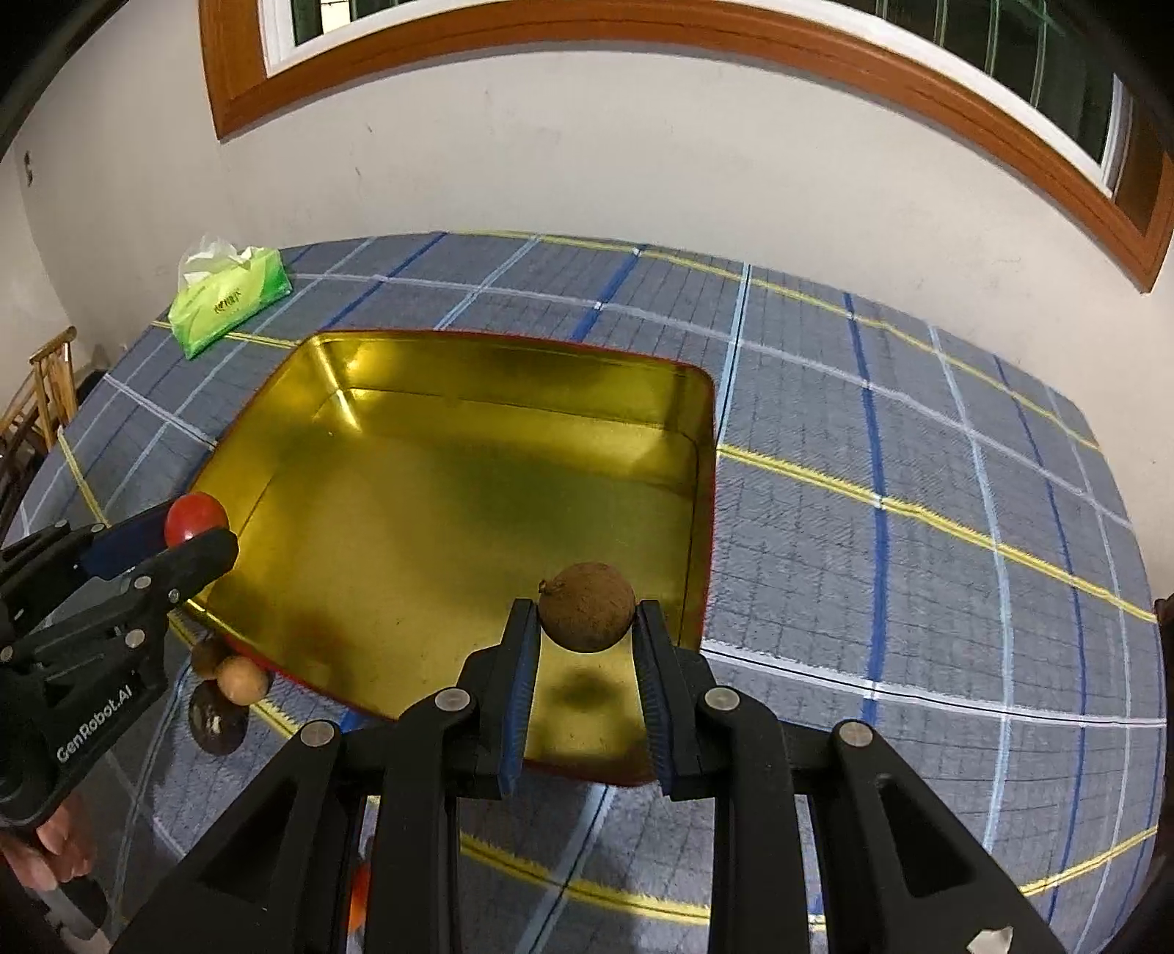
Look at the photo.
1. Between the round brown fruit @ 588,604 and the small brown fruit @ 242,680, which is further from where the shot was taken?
the small brown fruit
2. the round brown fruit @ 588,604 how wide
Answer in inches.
roughly 1.0 in
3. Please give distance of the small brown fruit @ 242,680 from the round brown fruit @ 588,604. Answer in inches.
roughly 6.2 in
